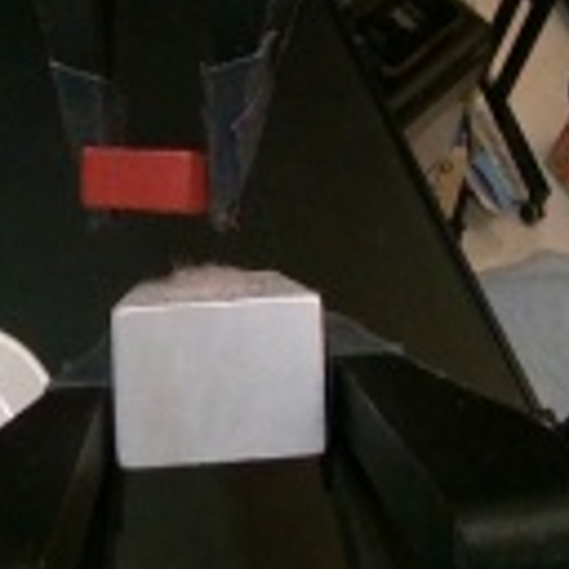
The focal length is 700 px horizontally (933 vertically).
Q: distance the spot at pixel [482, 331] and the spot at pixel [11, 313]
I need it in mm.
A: 271
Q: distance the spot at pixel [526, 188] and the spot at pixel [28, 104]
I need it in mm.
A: 1440
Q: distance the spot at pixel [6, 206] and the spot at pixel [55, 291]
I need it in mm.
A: 51
